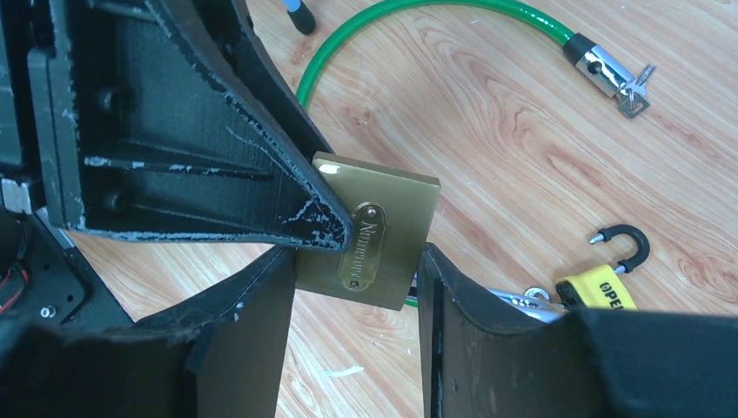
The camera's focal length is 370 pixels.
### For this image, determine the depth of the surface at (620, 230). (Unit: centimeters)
It's about 28.6 centimeters away.

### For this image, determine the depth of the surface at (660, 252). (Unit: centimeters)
It's about 28.6 centimeters away.

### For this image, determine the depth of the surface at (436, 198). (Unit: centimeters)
It's about 12.6 centimeters away.

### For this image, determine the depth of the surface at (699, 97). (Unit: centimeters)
It's about 30.0 centimeters away.

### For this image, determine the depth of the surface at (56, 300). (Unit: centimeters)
It's about 33.4 centimeters away.

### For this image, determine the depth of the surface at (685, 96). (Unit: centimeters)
It's about 30.2 centimeters away.

